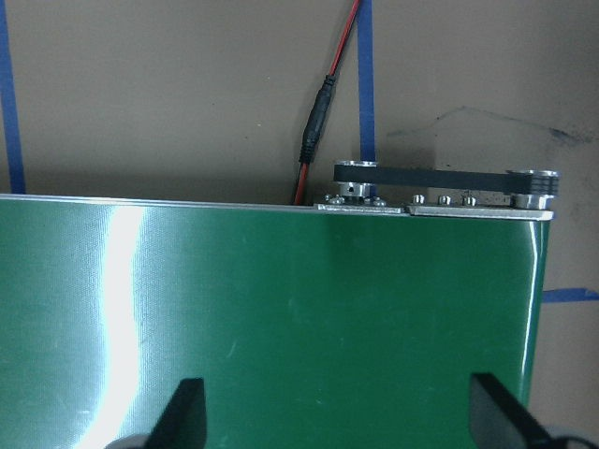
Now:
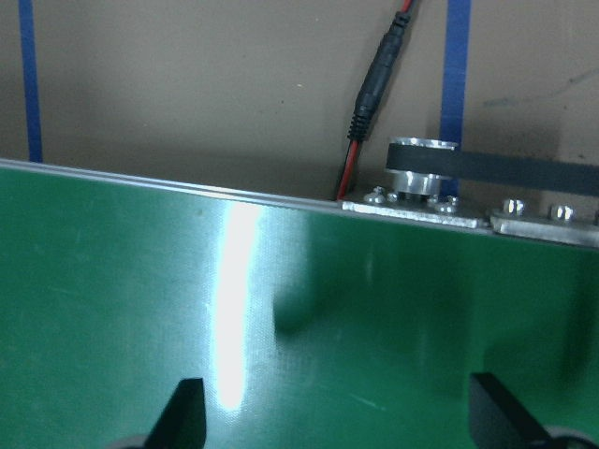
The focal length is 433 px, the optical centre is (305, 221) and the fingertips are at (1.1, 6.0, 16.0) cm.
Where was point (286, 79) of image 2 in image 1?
[248, 121]
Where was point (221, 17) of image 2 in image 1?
[192, 75]
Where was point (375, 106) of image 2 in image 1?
[317, 138]
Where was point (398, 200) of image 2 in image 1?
[345, 201]
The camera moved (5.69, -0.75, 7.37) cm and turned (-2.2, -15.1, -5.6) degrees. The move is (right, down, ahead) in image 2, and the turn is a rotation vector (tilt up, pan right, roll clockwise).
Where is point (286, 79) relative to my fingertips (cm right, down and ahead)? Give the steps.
Same point in image 1: (248, 121)
Lens distortion: small
Corrected for the turn = (248, 121) rotated by (2.2, 15.1, 5.6) degrees = (374, 103)
Disparity in x = 374 - 286 = 88 px
Pixels from centre = 374 - 305 = 69 px
Depth = (focal length × move right - pixels from centre × move ahead) / disparity = (433 × 5.69 - 69 × 7.37) / 88 = (2463.77 - 508.53) / 88 = 1955.24 / 88 = 22.2 cm
Right of the camera = (x - centre x) × depth / focal length = (286 - 305) × 22.2 / 433 = -1.0 cm
Down from the camera = (y - centre y) × depth / focal length = (79 - 221) × 22.2 / 433 = -7.3 cm
Offset = (right, down, depth) - fingertips = (-1.0, -7.3, 22.2) - (1.1, 6.0, 16.0) = (-2.1, -13.3, 6.2) cm
Between the fingers? no
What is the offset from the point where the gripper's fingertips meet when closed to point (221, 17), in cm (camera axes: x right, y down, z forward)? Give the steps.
Same point in image 1: (192, 75)
Lens distortion: small
Corrected for the turn = (192, 75) rotated by (2.2, 15.1, 5.6) degrees = (323, 56)
Disparity in x = 323 - 221 = 102 px
Pixels from centre = 323 - 305 = 18 px
Depth = (focal length × move right - pixels from centre × move ahead) / disparity = (433 × 5.69 - 18 × 7.37) / 102 = (2463.77 - 132.66) / 102 = 2331.11 / 102 = 22.9 cm
Right of the camera = (x - centre x) × depth / focal length = (221 - 305) × 22.9 / 433 = -4.4 cm
Down from the camera = (y - centre y) × depth / focal length = (17 - 221) × 22.9 / 433 = -10.8 cm
Offset = (right, down, depth) - fingertips = (-4.4, -10.8, 22.9) - (1.1, 6.0, 16.0) = (-5.5, -16.8, 6.9) cm
Between the fingers? no
